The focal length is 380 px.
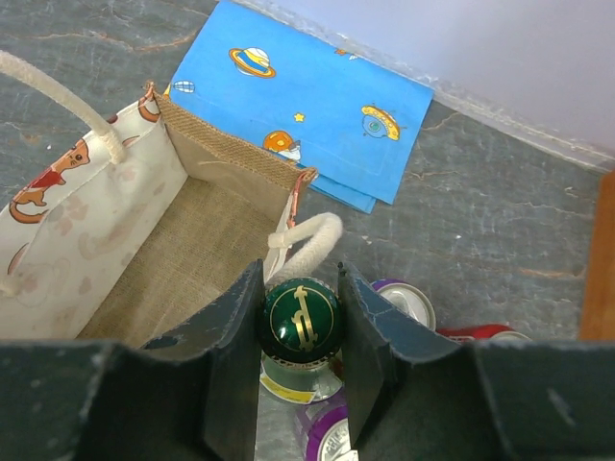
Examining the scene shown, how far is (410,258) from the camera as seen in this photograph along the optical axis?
41.2cm

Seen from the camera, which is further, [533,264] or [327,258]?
[533,264]

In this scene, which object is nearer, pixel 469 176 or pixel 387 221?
pixel 387 221

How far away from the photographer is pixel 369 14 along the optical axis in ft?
1.369

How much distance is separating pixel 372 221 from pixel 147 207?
0.233 metres

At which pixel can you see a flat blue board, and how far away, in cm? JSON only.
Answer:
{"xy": [307, 107], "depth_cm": 43.6}

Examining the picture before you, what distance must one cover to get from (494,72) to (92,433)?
493 millimetres

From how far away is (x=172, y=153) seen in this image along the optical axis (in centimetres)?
32.3

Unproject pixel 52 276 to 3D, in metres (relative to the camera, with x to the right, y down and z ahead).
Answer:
(-0.190, 0.033, 0.277)

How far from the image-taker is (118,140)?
260 mm

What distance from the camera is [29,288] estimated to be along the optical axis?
0.255 metres

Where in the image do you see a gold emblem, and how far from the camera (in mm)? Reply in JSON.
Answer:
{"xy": [304, 320], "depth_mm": 90}

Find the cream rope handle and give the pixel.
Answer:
(308,243)

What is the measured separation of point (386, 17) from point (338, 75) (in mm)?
80

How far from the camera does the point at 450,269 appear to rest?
41.4cm

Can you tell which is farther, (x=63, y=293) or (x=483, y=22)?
(x=483, y=22)

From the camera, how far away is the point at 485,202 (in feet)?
1.453

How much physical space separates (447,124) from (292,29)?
225 mm

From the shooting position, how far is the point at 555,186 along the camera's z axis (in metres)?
0.461

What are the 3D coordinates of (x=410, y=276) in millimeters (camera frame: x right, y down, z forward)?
(112, 48, 407)
